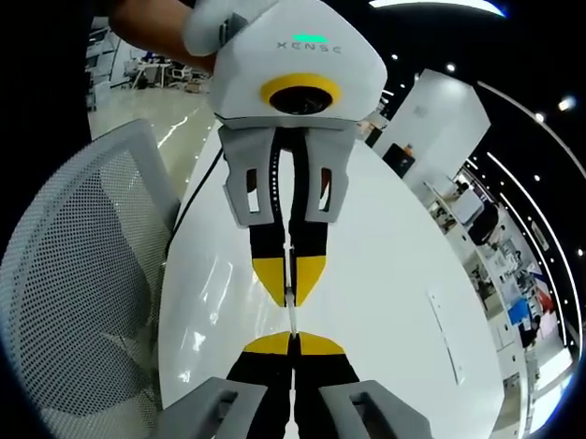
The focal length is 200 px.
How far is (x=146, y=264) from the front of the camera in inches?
7.99

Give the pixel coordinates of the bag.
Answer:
(292, 316)

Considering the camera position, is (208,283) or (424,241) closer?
(208,283)

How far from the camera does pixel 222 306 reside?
0.216m

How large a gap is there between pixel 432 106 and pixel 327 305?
3029 mm

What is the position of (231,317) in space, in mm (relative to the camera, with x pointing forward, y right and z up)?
(211, -75, -117)

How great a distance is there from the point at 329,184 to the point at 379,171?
42.19 inches

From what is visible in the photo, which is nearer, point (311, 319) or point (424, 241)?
point (311, 319)

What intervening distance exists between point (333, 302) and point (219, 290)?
0.175 m

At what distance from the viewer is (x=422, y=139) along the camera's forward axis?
81.97 inches

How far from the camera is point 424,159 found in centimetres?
206.5

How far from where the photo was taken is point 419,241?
2.072 feet

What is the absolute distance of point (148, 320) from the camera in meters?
0.170

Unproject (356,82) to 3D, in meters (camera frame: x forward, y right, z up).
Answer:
(0.056, 0.022, 0.049)

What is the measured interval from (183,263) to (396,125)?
322.6 centimetres

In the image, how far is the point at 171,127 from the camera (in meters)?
2.054

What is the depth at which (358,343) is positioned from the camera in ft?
0.819

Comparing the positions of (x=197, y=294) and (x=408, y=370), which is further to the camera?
(x=408, y=370)
